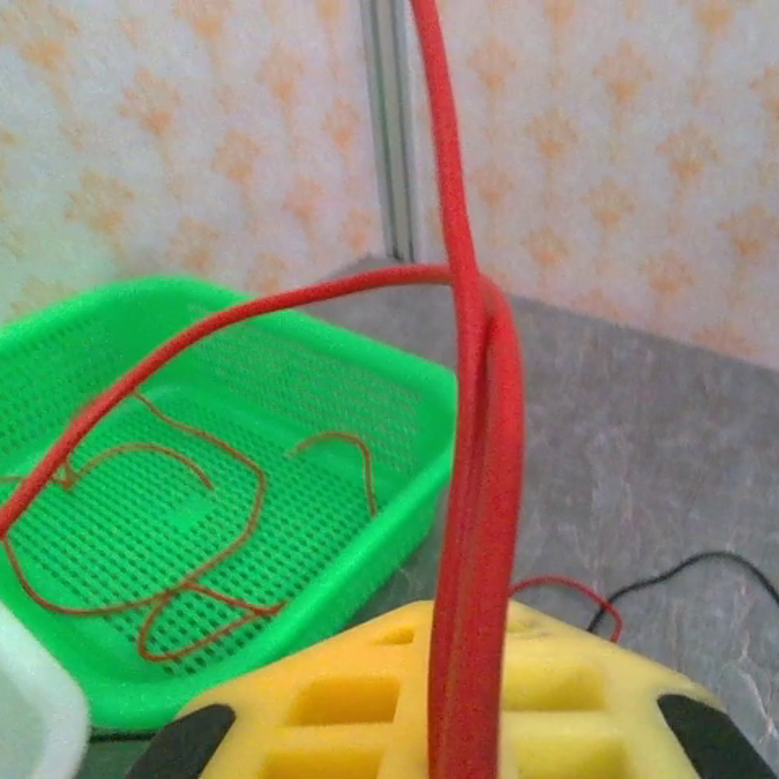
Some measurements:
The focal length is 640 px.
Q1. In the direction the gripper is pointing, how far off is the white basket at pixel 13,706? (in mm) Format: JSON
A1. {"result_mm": 103}

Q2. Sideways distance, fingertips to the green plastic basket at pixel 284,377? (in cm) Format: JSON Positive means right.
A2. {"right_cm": -13.8}

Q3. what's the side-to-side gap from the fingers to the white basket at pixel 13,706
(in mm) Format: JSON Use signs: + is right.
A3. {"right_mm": -181}

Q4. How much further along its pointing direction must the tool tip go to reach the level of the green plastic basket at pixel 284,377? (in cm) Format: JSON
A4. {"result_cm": 37.7}

